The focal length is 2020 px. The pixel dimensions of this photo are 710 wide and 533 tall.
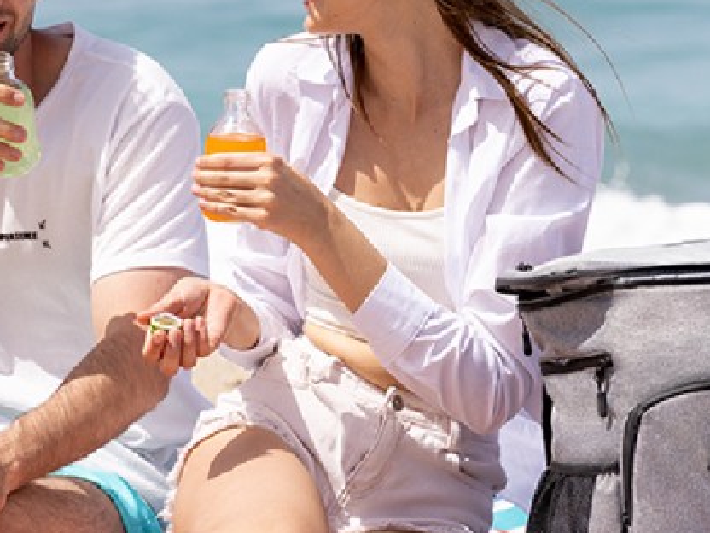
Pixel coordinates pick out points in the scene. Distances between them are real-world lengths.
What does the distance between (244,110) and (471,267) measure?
21.3 inches

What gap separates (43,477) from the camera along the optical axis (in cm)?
392

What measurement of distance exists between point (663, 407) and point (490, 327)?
1.46 feet

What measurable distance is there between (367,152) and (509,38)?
359 mm

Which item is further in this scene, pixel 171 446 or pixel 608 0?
pixel 608 0

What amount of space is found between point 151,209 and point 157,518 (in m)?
0.63

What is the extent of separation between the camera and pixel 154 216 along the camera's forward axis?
4.06 m

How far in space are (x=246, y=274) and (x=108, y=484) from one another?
50 centimetres

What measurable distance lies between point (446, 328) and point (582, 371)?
257 mm

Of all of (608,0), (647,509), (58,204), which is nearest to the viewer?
(647,509)

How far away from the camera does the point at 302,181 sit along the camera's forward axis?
141 inches

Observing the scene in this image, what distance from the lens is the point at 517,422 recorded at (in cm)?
411

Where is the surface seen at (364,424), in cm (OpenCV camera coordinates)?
(2, 30, 382)

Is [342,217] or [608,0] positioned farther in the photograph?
[608,0]

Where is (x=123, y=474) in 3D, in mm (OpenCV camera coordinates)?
(-473, 424, 4129)

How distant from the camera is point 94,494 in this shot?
3957mm

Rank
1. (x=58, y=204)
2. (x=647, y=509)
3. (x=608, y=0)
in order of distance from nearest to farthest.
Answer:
(x=647, y=509), (x=58, y=204), (x=608, y=0)

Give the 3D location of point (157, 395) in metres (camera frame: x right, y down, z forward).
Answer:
(-0.38, 0.25, 3.91)

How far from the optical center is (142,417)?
4.13 m

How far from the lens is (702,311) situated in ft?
11.3

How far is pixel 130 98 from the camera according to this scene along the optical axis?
4.17 metres

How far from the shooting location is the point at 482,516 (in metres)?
3.90
